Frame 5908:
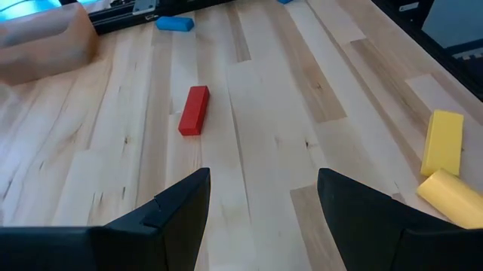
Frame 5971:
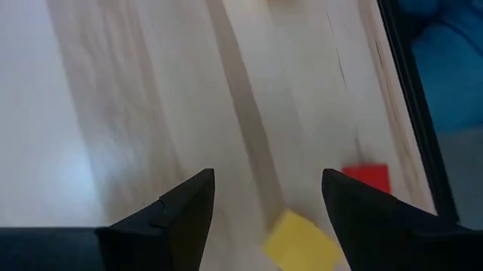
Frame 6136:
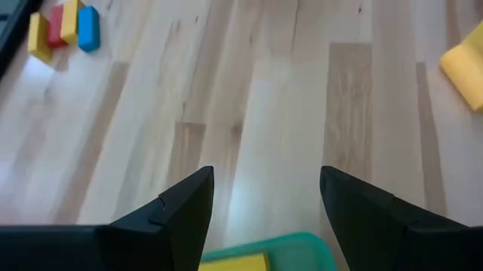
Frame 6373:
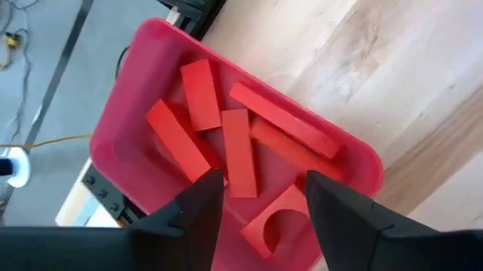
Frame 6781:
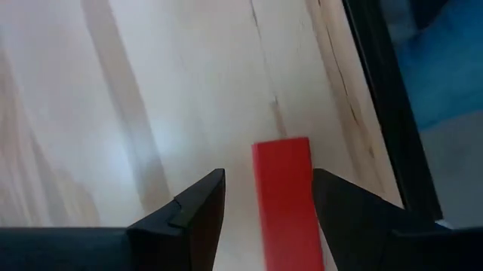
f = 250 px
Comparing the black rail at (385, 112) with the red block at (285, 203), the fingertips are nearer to the red block.
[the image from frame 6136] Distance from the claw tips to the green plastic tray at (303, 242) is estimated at 14.5 centimeters.
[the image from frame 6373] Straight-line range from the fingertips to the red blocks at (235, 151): 9.4 centimeters.
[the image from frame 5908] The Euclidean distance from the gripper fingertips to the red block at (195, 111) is 22.1 centimeters.
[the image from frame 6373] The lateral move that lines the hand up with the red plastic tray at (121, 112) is 11.0 centimeters left.
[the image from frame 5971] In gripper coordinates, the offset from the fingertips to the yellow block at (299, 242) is 2.0 centimeters right, 4.2 centimeters down and 0.7 centimeters forward.
